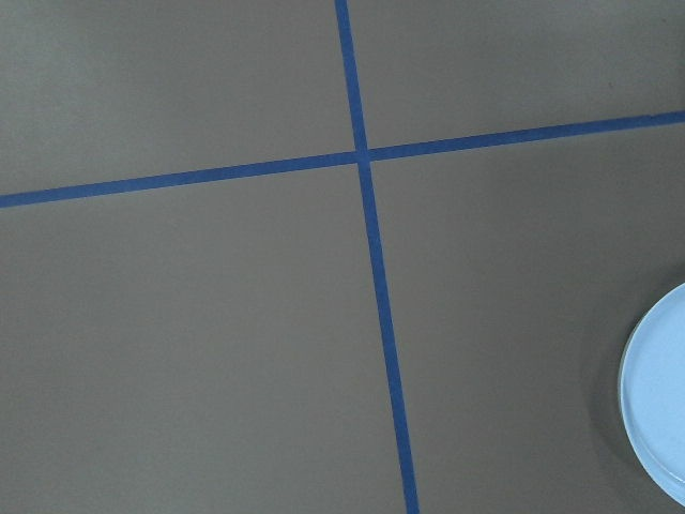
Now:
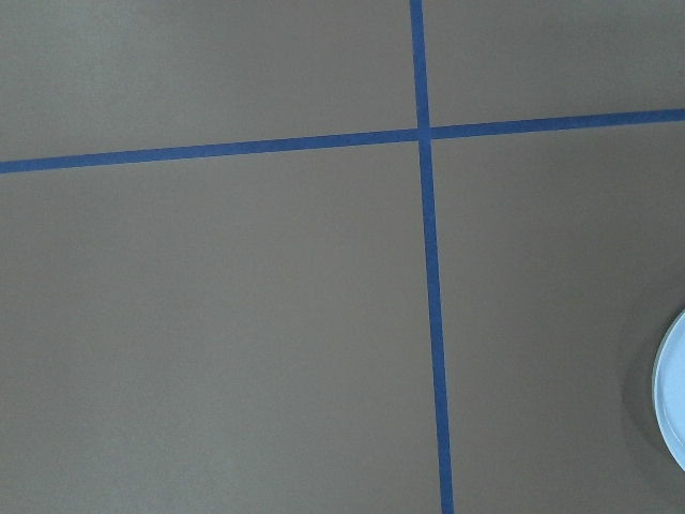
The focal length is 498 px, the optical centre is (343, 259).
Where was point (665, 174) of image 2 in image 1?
[606, 183]
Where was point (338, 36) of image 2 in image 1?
[269, 64]
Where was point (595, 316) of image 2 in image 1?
[552, 332]
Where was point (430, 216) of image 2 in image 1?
[375, 240]
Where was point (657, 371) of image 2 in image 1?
[621, 384]
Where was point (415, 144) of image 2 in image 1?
[354, 166]
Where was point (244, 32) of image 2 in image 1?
[172, 63]
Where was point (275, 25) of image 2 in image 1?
[204, 55]
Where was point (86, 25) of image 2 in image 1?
[5, 62]
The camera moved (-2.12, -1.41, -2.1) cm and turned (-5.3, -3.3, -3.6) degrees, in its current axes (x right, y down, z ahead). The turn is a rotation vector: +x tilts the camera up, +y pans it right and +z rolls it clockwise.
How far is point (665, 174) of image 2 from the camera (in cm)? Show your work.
Same point in image 1: (606, 183)
Lens distortion: small
Without the rotation = (606, 183) rotated by (5.3, 3.3, 3.6) degrees = (655, 150)
Disparity in y = 150 - 174 = -24 px
Pixels from centre = 150 - 259 = -109 px
Depth = (focal length · move down - pixels from centre · move ahead) / disparity = (498 · (-1.41) - (-109) · (-2.1)) / (-24) = (-702.18 - 228.9) / (-24) = -931.08 / (-24) = 38.8 cm
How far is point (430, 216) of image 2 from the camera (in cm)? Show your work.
Same point in image 1: (375, 240)
Lens distortion: small
Without the rotation = (375, 240) rotated by (5.3, 3.3, 3.6) degrees = (407, 196)
Disparity in x = 407 - 430 = -23 px
Pixels from centre = 407 - 343 = 64 px
Depth = (focal length · move right - pixels from centre · move ahead) / disparity = (498 · (-2.12) - 64 · (-2.1)) / (-23) = (-1055.76 - (-134.4)) / (-23) = -921.36 / (-23) = 40.1 cm
